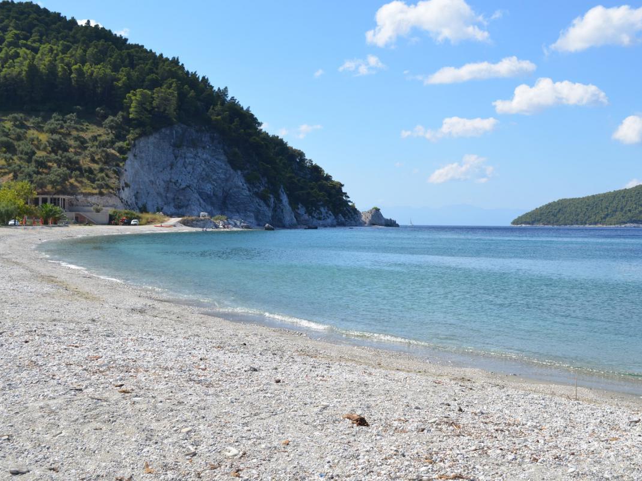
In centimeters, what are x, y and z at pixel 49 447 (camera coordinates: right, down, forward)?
(-302, 230, 601)

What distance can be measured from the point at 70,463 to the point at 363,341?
1085 cm

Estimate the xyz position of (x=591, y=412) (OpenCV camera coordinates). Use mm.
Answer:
(4495, 2864, 8580)

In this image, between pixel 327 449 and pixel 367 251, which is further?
pixel 367 251

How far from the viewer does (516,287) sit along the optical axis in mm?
30245

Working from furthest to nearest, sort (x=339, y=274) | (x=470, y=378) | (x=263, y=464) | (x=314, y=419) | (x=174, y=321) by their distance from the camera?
(x=339, y=274) → (x=174, y=321) → (x=470, y=378) → (x=314, y=419) → (x=263, y=464)

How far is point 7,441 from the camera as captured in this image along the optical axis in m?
6.05

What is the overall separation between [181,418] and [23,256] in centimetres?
3369

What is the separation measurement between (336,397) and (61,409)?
3.97 meters

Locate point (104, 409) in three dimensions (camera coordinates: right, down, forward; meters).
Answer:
(-2.88, 2.26, 7.16)

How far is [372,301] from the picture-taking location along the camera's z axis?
23.8m

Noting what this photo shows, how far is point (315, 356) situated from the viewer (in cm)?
1258

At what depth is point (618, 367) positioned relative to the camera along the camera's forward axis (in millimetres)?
13145

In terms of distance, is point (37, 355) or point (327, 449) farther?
point (37, 355)

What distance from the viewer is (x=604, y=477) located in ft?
19.2

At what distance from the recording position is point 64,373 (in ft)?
28.6

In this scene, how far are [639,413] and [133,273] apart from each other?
1110 inches

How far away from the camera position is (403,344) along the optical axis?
15.4 meters

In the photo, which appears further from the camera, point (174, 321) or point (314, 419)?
point (174, 321)

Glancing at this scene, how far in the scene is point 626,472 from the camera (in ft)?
19.7

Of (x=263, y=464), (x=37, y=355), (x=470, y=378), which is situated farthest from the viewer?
(x=470, y=378)

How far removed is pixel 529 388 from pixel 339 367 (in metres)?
4.01

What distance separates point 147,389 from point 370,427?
3.53 metres
